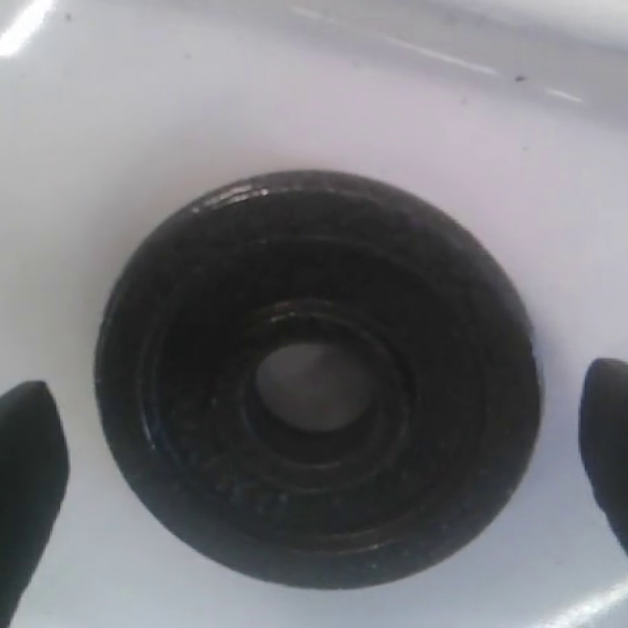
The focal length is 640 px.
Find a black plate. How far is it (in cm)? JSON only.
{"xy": [315, 380], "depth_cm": 13.8}
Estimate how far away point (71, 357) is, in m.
0.149
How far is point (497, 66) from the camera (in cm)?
12.6
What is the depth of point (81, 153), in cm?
13.9
